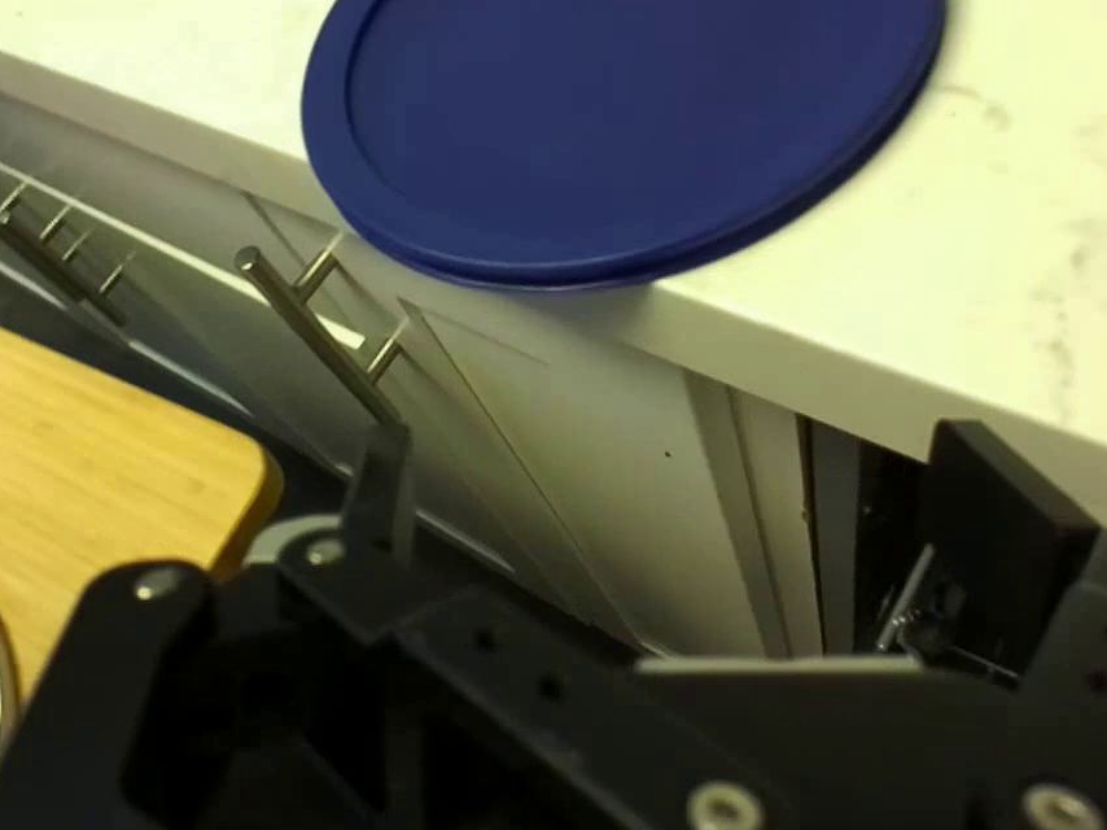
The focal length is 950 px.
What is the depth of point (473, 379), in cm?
47.0
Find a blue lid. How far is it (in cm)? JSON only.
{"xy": [612, 73], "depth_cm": 26.6}
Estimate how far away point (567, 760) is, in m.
0.075
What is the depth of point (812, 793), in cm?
8.1
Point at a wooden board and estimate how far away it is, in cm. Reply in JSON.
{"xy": [48, 475], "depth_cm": 46.0}
